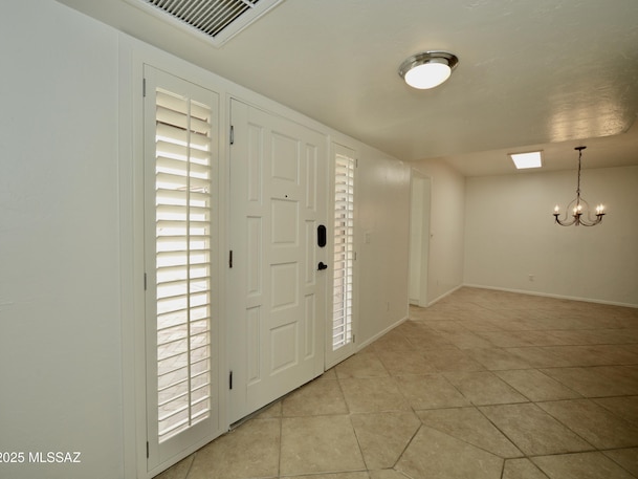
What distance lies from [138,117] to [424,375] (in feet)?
9.82

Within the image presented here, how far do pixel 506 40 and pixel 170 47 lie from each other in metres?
1.70

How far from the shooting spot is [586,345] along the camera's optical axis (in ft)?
10.9

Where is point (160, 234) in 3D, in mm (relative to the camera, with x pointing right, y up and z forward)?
(-863, 29, 1469)

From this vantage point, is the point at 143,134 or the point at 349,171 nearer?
the point at 143,134

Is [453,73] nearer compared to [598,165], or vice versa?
[453,73]

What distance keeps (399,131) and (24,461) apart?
10.4 feet

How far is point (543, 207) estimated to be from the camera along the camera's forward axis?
5656mm

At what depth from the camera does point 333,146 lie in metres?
2.55

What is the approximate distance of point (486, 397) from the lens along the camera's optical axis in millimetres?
2258

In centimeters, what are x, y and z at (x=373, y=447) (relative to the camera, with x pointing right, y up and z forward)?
(35, -133, 173)

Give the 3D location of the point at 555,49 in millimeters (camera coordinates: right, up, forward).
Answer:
(1215, 973, 1378)

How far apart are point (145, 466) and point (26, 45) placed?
2.01m

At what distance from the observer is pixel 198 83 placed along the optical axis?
5.18 ft

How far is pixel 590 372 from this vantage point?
2673 millimetres

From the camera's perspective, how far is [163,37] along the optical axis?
1.33 m

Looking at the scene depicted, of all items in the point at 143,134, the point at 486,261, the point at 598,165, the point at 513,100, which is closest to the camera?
the point at 143,134

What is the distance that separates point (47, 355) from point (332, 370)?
216 cm

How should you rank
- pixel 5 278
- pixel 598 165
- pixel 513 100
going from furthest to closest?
pixel 598 165 > pixel 513 100 > pixel 5 278

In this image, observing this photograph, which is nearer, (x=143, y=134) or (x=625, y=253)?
(x=143, y=134)

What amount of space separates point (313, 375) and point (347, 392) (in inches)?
13.2

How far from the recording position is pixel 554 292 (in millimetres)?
5601

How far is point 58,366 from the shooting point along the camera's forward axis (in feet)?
3.80
